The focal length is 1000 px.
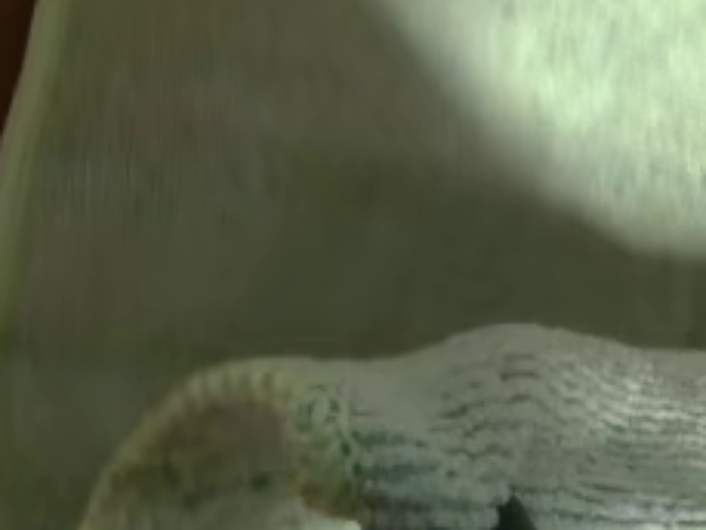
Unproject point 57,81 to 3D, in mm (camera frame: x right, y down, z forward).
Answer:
(-45, -28, 156)

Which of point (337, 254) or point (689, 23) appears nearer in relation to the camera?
point (337, 254)

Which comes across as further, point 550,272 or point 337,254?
point 550,272

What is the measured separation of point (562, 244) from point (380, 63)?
0.185ft

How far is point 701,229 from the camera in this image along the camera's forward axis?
227 millimetres

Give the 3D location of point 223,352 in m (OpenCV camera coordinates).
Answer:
(-0.021, 0.014, 0.173)

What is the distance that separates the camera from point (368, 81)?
18.3 cm

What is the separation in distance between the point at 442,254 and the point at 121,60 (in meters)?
0.070

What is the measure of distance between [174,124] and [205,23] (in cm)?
1.8

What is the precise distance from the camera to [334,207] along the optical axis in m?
0.181

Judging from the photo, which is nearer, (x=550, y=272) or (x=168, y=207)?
(x=168, y=207)

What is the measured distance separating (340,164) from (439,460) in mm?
101

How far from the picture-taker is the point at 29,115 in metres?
0.155

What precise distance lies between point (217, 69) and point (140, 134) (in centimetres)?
1.7

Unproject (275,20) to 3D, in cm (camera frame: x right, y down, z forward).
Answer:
(-1.3, -4.3, 17.3)

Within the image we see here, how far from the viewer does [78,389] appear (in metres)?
0.161

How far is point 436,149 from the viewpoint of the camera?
0.191 meters

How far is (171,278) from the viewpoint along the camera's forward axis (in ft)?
0.549

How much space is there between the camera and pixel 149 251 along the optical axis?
0.542ft

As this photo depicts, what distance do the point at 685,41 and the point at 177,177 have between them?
12.5 centimetres

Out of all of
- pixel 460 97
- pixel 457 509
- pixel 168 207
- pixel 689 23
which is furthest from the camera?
pixel 689 23

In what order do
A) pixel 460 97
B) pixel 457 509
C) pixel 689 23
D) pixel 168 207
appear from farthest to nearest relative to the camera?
pixel 689 23
pixel 460 97
pixel 168 207
pixel 457 509

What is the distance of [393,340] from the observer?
0.622 feet
